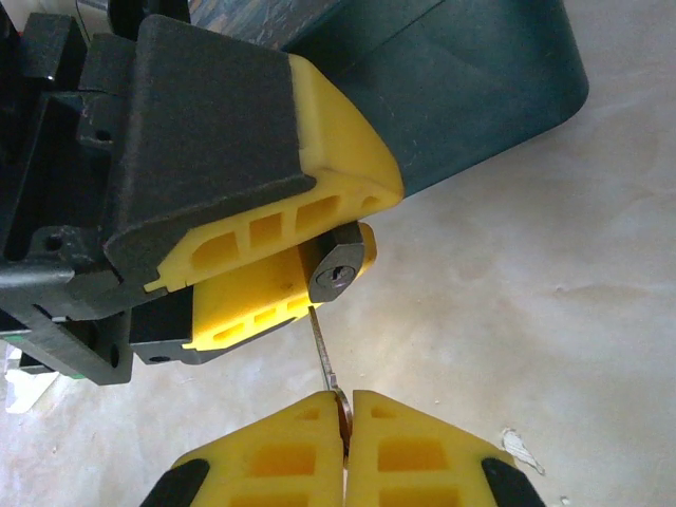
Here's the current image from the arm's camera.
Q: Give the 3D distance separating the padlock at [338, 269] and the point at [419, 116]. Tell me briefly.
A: 5.3 centimetres or so.
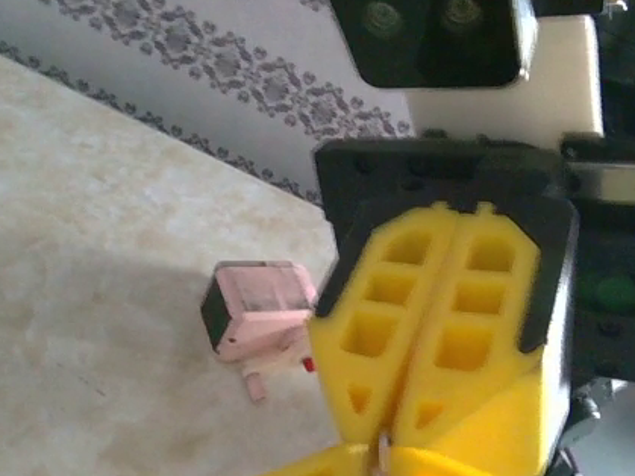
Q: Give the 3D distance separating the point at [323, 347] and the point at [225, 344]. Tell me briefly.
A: 33.1 centimetres or so.
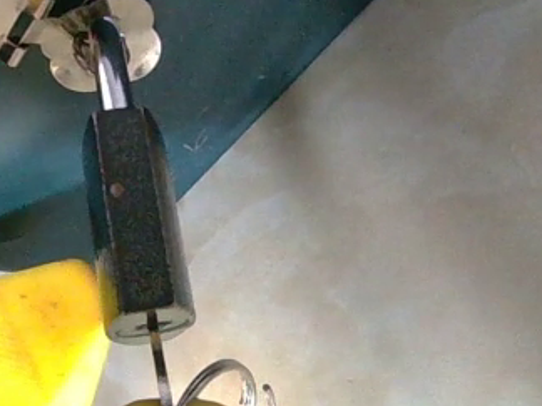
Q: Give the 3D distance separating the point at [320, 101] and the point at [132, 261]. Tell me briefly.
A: 6.3 centimetres or so.
